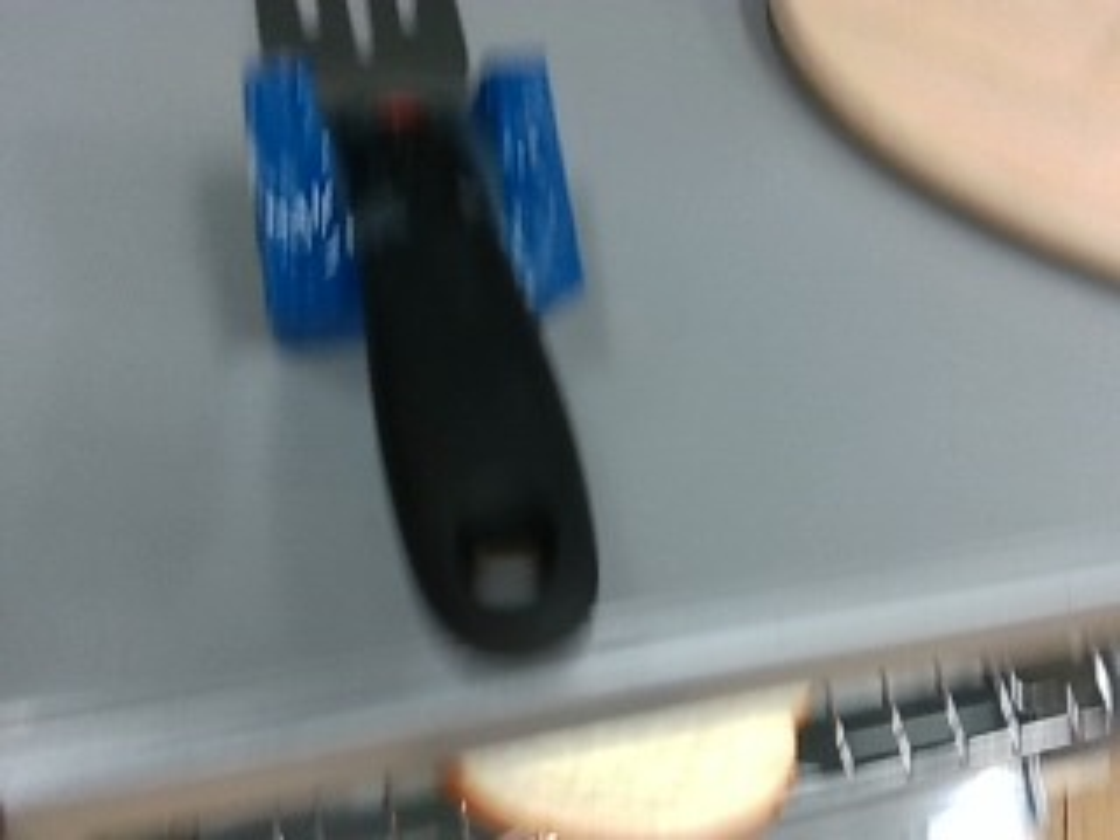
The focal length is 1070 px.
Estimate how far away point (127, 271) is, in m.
0.201
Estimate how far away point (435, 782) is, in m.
0.277
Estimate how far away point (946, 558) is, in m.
0.206
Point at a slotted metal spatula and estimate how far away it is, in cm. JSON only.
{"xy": [481, 456], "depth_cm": 13.2}
